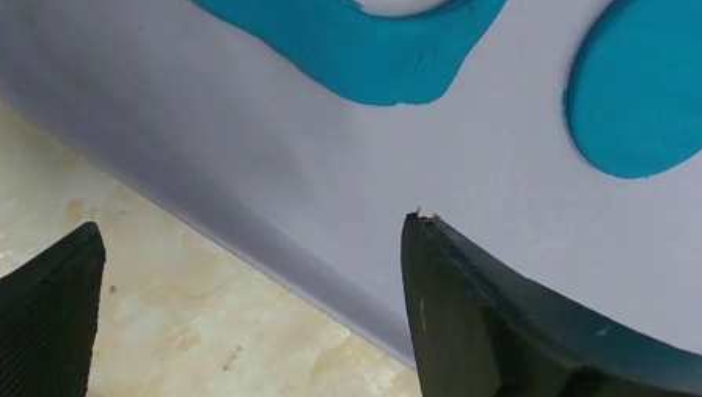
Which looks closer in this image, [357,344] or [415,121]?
[415,121]

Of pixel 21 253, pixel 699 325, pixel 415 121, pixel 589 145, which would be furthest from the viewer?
pixel 699 325

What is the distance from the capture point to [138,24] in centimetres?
14.5

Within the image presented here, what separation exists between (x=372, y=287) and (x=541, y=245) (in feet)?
0.188

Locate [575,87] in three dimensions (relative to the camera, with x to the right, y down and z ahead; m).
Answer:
(0.062, -0.032, 0.198)

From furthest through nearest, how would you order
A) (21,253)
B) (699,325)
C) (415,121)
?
(699,325)
(415,121)
(21,253)

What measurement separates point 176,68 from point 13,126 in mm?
40

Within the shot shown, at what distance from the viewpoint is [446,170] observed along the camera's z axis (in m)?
0.197

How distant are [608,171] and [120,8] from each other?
0.151 meters

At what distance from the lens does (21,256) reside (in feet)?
0.529

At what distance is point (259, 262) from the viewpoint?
0.186 metres

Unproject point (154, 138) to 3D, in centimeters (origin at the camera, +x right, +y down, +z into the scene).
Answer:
(-4.7, -1.4, 15.9)

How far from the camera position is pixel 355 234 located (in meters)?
0.195

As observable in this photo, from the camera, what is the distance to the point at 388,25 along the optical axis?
16.5 centimetres

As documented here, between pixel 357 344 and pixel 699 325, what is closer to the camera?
pixel 357 344

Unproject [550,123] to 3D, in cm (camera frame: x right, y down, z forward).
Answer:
(5.6, -2.2, 20.3)

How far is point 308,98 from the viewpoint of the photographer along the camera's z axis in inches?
6.65

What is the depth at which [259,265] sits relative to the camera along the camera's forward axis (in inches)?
7.33

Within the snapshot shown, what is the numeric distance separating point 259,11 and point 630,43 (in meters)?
0.107

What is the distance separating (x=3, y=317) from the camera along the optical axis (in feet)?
0.282

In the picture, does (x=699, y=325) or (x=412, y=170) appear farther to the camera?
(x=699, y=325)

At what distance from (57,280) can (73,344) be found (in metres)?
0.017

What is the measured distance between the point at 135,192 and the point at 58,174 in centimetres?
1.9
